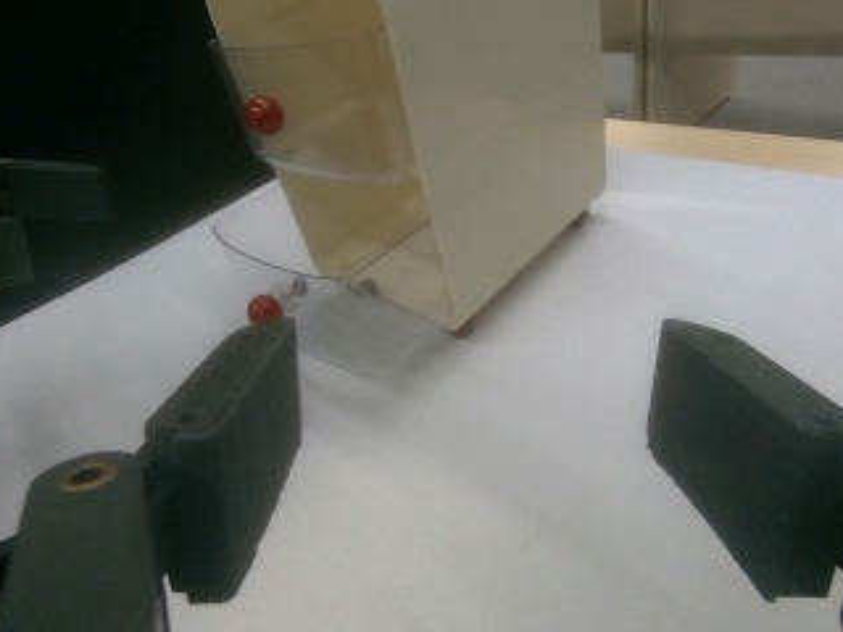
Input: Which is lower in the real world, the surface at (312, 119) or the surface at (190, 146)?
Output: It's the surface at (190, 146).
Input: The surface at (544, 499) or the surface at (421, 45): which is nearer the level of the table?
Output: The surface at (544, 499) is lower.
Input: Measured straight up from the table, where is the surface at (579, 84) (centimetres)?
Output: Its height is 9.4 cm.
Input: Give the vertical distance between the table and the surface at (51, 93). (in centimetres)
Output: Its height is 13.2 cm.
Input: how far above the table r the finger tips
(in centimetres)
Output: The tips are 13.0 cm up.
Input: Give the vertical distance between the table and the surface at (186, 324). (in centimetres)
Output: It's 0.0 cm up.
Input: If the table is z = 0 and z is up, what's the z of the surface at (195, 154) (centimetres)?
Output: Its height is 4.7 cm.
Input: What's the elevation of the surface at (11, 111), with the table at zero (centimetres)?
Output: It's 13.0 cm up.
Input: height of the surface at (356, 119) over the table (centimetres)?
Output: Its height is 13.0 cm.
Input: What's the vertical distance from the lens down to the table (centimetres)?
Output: The camera is at 20.5 cm.
